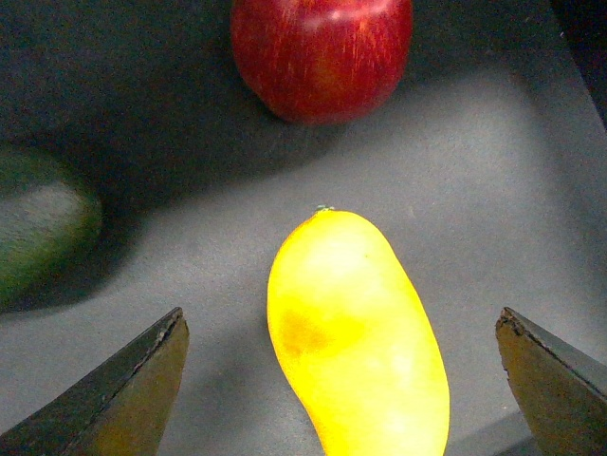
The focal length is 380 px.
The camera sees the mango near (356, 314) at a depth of 125 mm.
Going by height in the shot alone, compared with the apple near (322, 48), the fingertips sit lower.
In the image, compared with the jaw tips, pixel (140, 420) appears lower.
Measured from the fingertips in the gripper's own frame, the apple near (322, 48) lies 2 mm to the left, 60 mm up and 61 mm forward.
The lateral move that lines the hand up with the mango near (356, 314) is 9 mm to the right.
